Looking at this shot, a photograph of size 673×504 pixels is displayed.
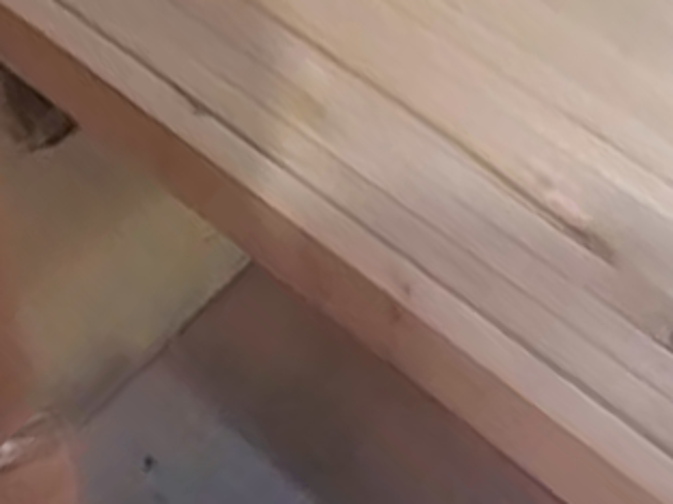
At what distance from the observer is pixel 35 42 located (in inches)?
26.98

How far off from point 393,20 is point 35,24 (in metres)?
0.180

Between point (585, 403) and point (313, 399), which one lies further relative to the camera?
point (313, 399)

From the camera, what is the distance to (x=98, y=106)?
0.669m

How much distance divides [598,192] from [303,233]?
0.137 meters

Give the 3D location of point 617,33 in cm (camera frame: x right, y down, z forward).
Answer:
(14.0, -10.9, 67.5)

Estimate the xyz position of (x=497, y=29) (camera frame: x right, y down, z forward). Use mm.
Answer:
(80, -111, 676)

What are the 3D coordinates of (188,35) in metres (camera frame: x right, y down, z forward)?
(-0.074, -0.108, 0.674)

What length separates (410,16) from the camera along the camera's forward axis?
682 millimetres

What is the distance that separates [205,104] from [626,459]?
0.260 meters

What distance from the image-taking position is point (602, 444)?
21.49 inches

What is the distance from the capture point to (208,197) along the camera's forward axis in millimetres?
644

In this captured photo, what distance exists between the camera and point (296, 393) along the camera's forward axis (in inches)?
24.30

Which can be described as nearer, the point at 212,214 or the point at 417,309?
the point at 417,309

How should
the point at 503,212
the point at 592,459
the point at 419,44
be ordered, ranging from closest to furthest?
the point at 592,459
the point at 503,212
the point at 419,44

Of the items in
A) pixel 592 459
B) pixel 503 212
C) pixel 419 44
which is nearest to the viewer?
pixel 592 459

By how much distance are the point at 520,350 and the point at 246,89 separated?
0.191 m

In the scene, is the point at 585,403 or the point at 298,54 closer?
the point at 585,403

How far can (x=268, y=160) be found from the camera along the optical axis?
2.044 ft

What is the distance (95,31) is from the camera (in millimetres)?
677

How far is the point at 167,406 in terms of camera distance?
23.89 inches

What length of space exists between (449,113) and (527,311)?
0.117m

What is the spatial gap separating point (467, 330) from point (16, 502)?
0.687 feet
